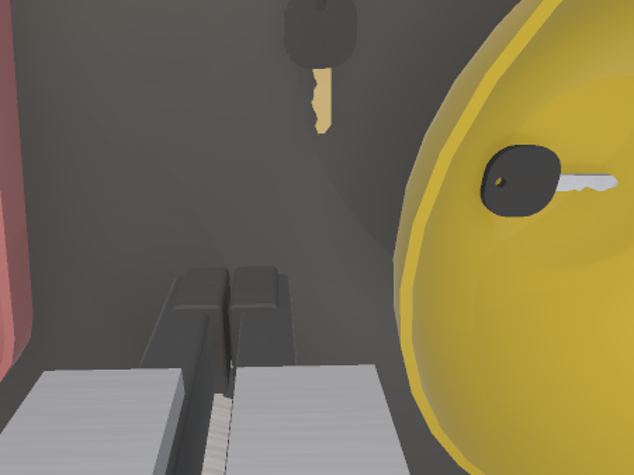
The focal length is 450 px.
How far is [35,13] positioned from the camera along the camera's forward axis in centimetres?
14.4

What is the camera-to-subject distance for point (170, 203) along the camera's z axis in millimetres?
177

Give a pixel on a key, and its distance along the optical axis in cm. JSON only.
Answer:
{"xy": [530, 180], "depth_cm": 18.1}

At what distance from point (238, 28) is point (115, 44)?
0.142 ft

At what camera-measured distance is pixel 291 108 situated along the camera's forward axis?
168 mm

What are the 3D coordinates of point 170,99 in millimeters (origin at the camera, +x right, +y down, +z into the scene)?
(-54, -51, 161)

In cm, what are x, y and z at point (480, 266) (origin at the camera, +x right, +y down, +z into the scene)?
(6.8, 1.2, 19.6)

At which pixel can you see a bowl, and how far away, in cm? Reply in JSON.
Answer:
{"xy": [591, 281], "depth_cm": 20.8}

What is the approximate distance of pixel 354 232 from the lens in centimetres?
19.2

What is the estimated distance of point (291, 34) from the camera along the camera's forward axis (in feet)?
0.507

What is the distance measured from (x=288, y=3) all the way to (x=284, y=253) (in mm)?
95

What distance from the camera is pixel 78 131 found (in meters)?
0.161

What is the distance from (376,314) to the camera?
0.210 metres

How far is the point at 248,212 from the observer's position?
0.182m
